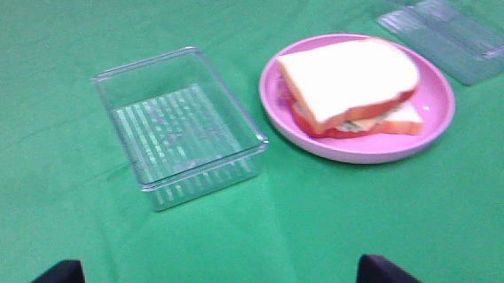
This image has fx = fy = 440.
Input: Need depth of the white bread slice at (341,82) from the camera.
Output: 475 millimeters.
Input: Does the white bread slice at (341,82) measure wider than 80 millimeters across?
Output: Yes.
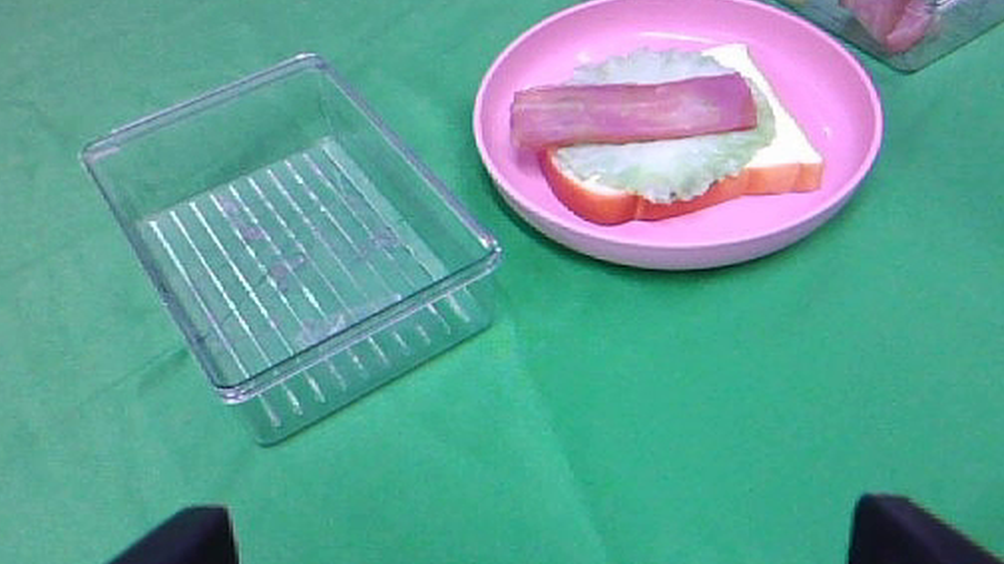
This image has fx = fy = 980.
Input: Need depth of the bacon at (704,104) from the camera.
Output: 505 millimeters.
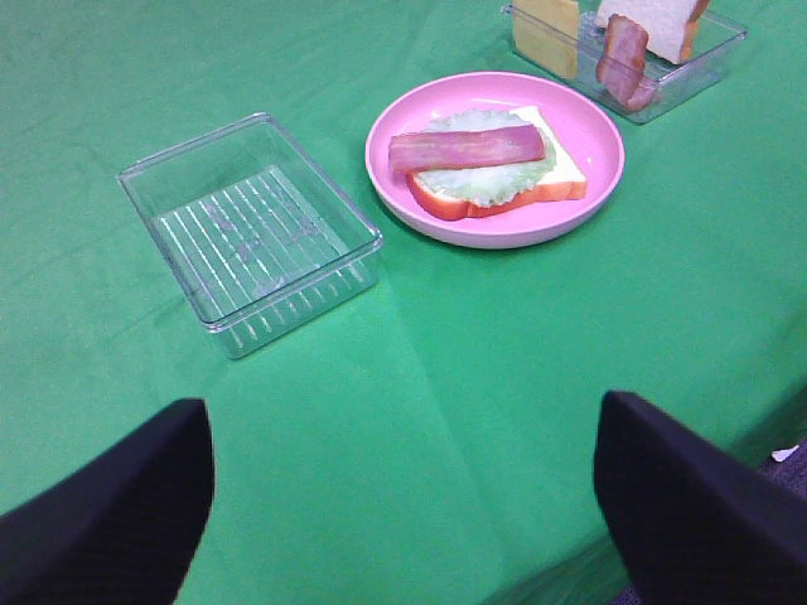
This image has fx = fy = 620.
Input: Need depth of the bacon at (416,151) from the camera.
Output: 506 millimeters.
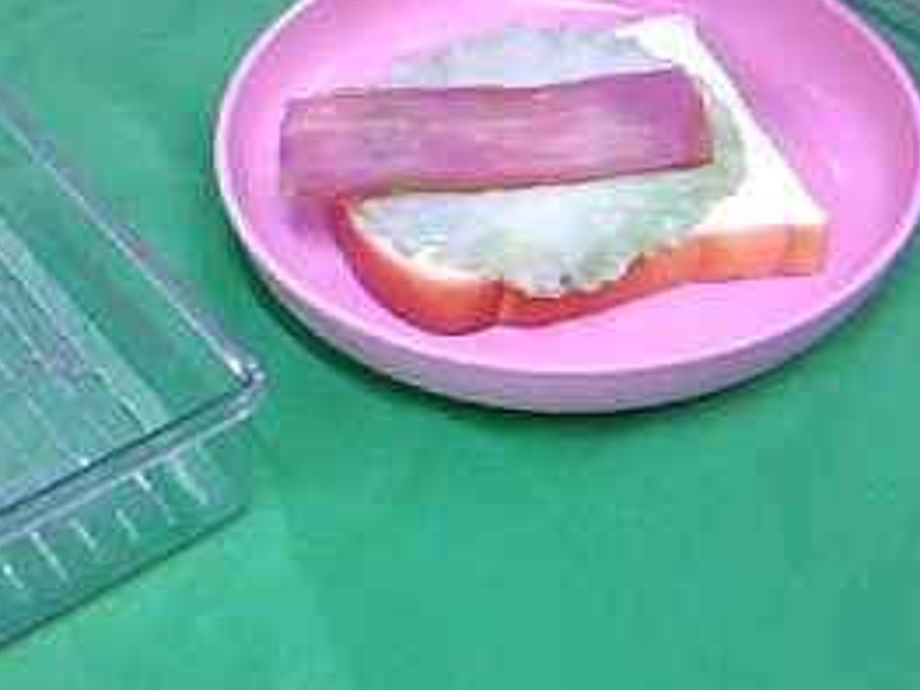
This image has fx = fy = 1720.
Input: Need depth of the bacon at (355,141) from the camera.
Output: 506 millimeters.
